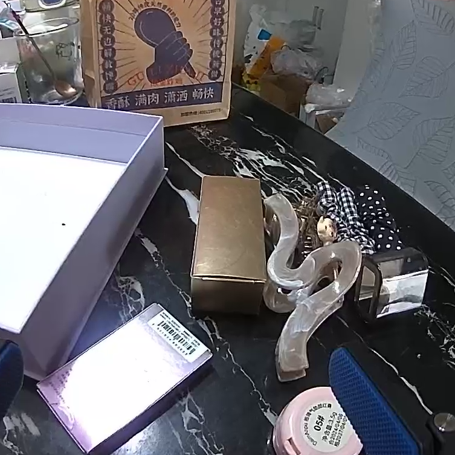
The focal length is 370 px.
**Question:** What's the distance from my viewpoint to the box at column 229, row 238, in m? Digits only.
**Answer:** 0.231

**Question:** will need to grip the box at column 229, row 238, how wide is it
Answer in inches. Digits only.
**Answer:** 1.7

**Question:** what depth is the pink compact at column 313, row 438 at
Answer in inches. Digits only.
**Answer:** 6.1

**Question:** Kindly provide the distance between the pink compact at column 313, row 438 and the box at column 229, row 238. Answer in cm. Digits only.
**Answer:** 12.9

